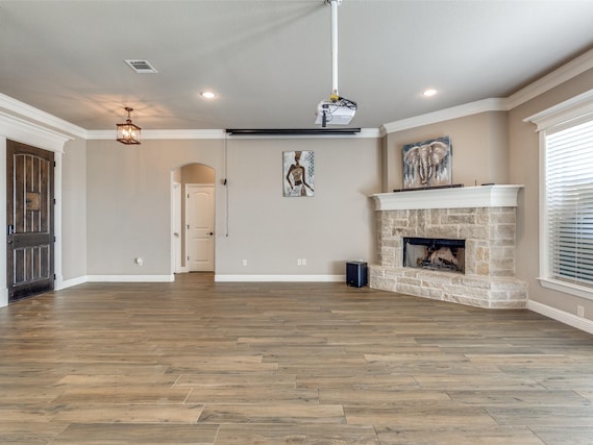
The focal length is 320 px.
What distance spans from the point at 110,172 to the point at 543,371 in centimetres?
681

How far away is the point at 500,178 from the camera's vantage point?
464 centimetres

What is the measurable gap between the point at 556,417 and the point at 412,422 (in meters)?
0.88

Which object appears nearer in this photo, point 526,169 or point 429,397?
point 429,397

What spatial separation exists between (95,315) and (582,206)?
576cm

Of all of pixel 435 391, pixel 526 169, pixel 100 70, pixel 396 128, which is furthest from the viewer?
pixel 396 128

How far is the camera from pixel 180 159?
608 centimetres

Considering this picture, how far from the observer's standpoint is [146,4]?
2488mm

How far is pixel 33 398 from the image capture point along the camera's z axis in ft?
6.82

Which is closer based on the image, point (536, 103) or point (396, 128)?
point (536, 103)

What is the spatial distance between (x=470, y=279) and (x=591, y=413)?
8.50 ft

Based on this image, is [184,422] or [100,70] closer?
[184,422]

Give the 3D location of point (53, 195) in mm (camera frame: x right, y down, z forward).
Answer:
(-4049, -452, 5243)

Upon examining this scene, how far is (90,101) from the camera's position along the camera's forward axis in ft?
14.6

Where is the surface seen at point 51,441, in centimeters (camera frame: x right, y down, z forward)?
(-132, 118, 170)

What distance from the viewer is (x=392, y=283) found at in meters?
5.35

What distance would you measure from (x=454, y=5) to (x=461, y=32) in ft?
1.42

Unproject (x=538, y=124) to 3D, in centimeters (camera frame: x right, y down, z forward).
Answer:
(301, -122, 407)

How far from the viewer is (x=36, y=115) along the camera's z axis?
16.0 ft

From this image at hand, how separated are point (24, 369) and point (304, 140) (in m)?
5.07

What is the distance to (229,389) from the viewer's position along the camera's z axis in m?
2.23

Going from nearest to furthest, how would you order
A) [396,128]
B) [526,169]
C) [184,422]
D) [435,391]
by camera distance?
[184,422] → [435,391] → [526,169] → [396,128]

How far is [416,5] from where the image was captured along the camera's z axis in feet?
8.40
